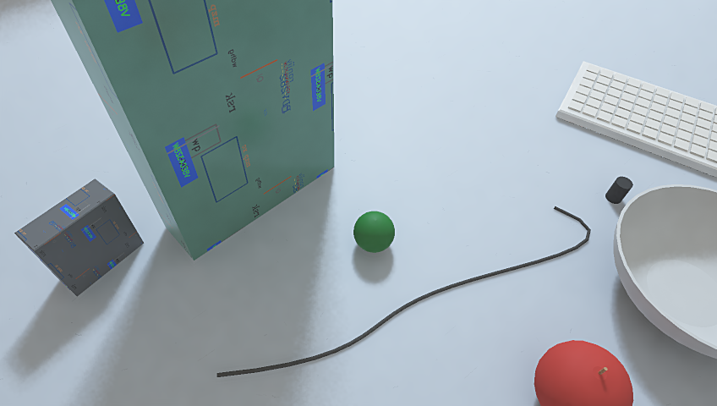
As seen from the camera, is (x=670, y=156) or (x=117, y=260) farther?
(x=670, y=156)

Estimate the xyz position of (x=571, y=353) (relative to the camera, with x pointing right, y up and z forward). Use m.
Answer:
(0.168, -0.118, 0.372)

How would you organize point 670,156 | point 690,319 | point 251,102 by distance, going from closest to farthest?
point 251,102, point 690,319, point 670,156

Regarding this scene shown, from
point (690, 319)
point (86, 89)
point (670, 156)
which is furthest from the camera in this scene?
point (86, 89)

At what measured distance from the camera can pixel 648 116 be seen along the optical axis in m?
0.62

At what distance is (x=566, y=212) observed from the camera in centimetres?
53.1

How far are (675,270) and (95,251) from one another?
22.76 inches

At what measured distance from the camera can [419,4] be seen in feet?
2.63

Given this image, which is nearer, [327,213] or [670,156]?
[327,213]

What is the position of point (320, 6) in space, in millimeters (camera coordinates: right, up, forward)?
(-32, 164, 394)

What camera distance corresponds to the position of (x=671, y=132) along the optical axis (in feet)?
1.97

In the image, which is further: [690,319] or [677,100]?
[677,100]

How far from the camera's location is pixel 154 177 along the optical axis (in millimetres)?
380

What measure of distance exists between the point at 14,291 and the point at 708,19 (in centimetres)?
106.9

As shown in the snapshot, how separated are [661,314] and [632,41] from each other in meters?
0.53

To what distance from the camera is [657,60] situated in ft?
2.38

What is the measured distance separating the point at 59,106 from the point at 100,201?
0.924 ft

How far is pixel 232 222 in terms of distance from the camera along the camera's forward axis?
1.596 ft

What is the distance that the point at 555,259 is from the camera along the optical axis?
496 mm

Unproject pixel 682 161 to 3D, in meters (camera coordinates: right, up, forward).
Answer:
(0.401, 0.052, 0.582)

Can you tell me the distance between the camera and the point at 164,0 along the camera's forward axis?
0.30 m

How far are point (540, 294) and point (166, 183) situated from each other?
367 millimetres

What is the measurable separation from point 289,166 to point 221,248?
112 mm
